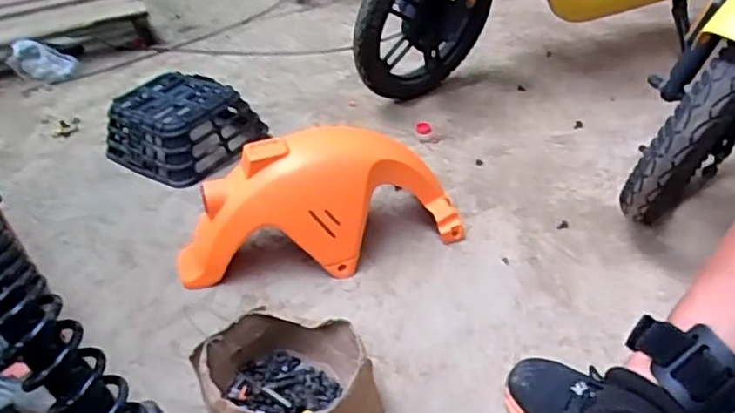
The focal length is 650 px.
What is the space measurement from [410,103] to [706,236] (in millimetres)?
727

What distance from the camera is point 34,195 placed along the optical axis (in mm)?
1315

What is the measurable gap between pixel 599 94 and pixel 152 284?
1.069 metres

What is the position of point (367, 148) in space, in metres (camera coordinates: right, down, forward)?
(-0.001, -0.093, 1.044)

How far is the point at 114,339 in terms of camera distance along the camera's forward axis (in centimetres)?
94.9

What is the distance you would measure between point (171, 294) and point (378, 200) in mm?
398

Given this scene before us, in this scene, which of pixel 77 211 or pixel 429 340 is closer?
pixel 429 340

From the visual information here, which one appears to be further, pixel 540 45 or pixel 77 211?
pixel 540 45

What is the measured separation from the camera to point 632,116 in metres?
1.383

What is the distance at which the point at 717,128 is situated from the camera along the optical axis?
81.4 cm

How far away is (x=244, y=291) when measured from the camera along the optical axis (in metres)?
1.017

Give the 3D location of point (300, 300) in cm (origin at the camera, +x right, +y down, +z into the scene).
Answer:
(-10.4, 14.4, 99.8)

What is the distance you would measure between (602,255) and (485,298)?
21.7 cm

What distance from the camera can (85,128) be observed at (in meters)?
1.625

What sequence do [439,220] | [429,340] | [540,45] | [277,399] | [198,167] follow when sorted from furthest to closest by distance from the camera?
[540,45]
[198,167]
[439,220]
[429,340]
[277,399]

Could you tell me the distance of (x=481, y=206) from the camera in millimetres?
1152

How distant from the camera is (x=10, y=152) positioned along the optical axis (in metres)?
1.523

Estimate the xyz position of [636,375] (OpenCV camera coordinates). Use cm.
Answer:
(13.6, 8.5, 32.8)

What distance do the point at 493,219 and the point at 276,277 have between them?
1.256ft

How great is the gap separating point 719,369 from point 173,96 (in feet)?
4.227

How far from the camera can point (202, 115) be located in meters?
1.325

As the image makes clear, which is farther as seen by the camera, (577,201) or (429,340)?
(577,201)

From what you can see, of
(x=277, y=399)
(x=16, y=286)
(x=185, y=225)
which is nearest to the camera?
(x=16, y=286)
